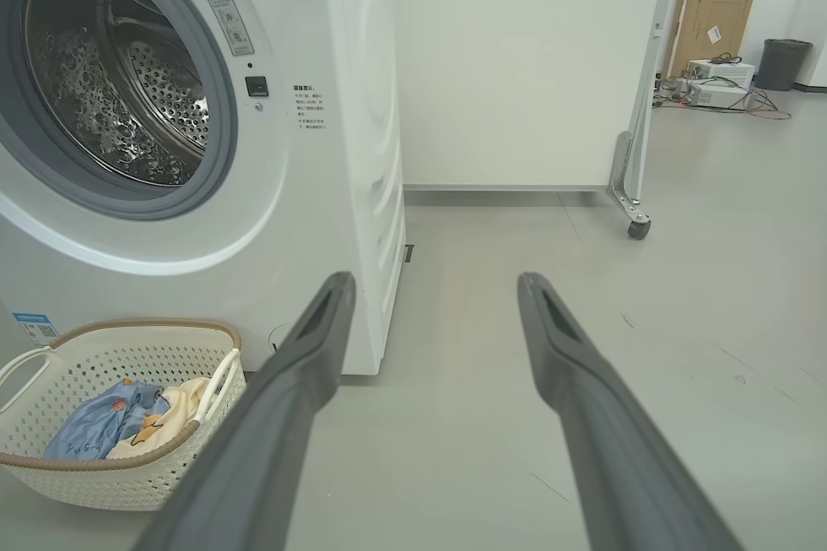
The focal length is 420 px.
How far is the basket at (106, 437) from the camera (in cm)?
57.0
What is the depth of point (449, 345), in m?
0.753
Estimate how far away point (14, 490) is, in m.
0.534
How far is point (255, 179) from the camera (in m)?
0.498
